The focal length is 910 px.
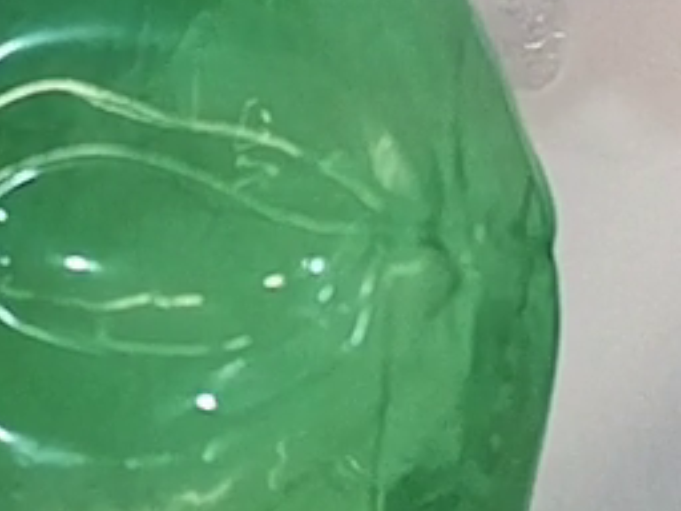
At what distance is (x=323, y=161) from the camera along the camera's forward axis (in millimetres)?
54

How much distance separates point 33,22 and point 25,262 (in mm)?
15

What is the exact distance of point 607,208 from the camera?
480mm

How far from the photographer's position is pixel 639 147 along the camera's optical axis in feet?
1.624

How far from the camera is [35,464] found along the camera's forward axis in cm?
5.2

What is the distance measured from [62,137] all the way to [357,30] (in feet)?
0.064

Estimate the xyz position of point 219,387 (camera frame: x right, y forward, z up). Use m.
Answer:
(-0.007, 0.052, -0.008)

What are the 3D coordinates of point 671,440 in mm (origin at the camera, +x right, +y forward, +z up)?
(155, 401, -86)

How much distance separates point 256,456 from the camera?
0.053 m

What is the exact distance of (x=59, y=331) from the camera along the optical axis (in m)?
0.052

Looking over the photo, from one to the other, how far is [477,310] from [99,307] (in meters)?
0.024

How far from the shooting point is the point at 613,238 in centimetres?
47.0

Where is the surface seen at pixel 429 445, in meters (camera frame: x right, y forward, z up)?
(0.006, 0.057, -0.012)

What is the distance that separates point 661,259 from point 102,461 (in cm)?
44.1

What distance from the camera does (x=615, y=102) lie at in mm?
519

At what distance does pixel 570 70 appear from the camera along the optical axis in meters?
0.541

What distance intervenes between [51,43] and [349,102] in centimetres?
1.9

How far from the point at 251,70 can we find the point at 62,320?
0.019 m
